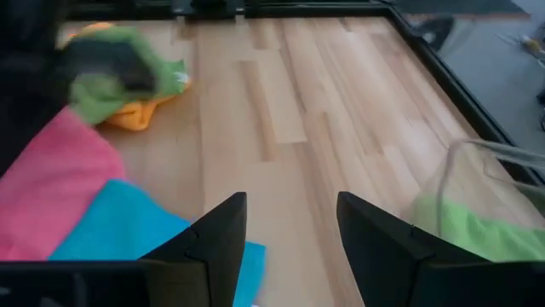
Question: Which half of the photo could be discarded by mistake without losing the part of the pink towel at (66, 163), left or right?
Answer: right

Question: Would pulling the pink towel at (66, 163) to the right bring it closer to the centre of the photo?
Answer: yes

